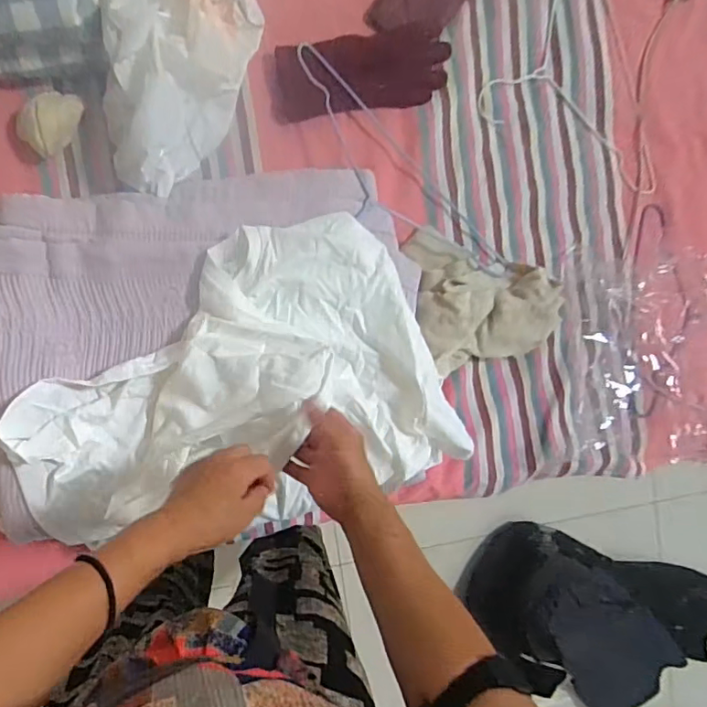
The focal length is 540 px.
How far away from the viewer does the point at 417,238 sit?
79.2cm

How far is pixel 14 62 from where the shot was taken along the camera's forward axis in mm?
620

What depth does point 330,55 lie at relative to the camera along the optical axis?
77.4 centimetres

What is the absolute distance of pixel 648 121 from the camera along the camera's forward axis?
91.3cm

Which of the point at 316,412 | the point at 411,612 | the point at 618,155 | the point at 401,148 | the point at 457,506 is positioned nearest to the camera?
the point at 411,612

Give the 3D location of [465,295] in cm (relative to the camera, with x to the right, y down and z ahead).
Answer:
(13.7, -6.9, 74.8)

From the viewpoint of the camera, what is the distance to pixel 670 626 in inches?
59.60

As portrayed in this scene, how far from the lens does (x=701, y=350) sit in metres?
0.867

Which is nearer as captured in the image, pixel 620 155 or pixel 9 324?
pixel 9 324

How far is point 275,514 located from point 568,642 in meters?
1.104

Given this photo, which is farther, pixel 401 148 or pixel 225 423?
pixel 401 148

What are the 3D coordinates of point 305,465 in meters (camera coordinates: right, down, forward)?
(-0.055, 0.123, 0.570)

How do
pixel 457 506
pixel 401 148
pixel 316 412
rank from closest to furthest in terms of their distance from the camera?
1. pixel 316 412
2. pixel 401 148
3. pixel 457 506

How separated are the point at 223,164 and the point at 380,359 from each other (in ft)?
1.109

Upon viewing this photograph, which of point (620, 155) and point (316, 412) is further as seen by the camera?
point (620, 155)

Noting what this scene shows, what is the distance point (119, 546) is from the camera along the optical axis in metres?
0.358

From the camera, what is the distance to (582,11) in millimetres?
905

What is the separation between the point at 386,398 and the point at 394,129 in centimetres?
38.6

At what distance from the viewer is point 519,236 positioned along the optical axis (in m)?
0.847

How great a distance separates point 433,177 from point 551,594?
3.605ft

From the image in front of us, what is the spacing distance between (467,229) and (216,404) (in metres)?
0.453

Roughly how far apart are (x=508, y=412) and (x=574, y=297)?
19.0 cm

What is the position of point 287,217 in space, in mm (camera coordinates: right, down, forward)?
(-86, -160, 666)
